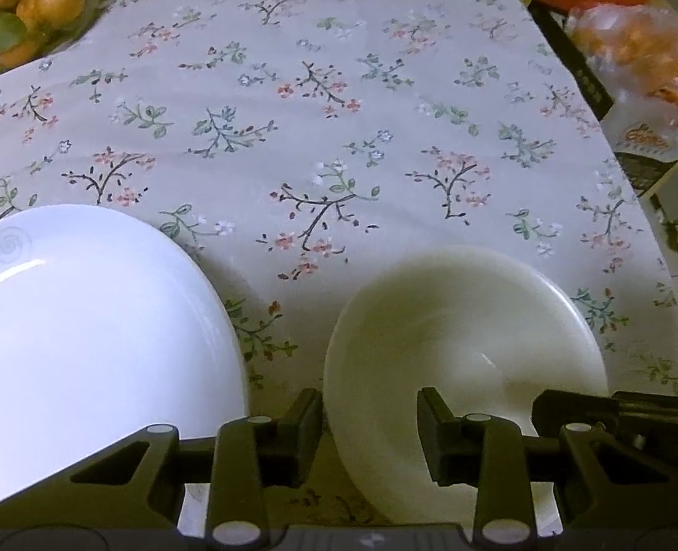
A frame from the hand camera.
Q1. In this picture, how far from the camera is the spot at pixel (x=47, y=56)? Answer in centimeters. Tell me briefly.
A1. The spot at pixel (x=47, y=56) sits 27 centimeters from the camera.

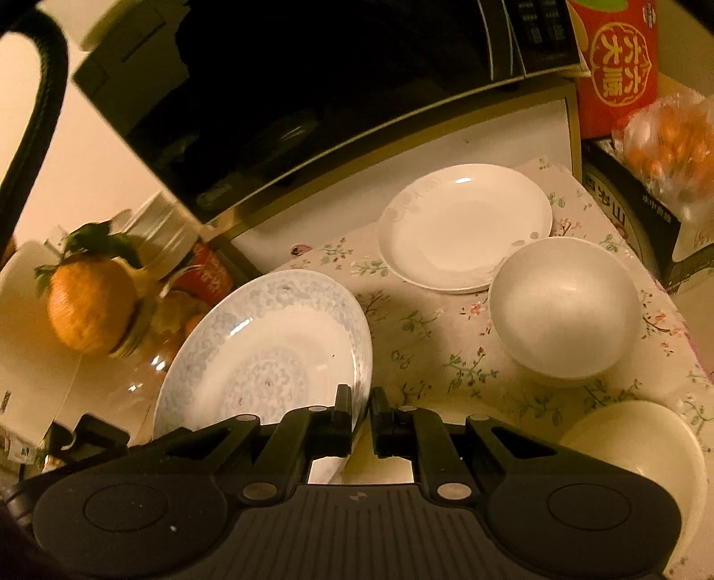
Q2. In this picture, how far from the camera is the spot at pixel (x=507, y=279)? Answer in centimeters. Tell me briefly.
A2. The spot at pixel (x=507, y=279) sits 23 centimeters from the camera.

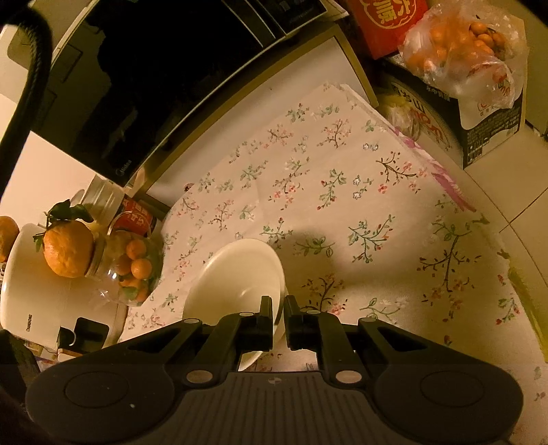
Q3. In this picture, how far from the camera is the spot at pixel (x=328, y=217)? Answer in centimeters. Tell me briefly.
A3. The spot at pixel (x=328, y=217) sits 27 centimeters from the camera.

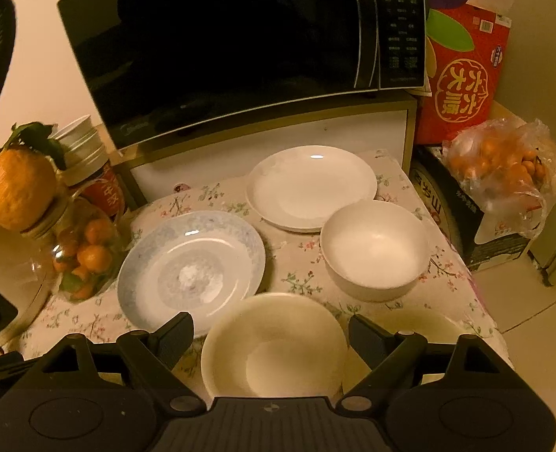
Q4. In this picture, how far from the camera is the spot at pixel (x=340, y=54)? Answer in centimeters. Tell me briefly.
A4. The spot at pixel (x=340, y=54) sits 31 centimeters from the camera.

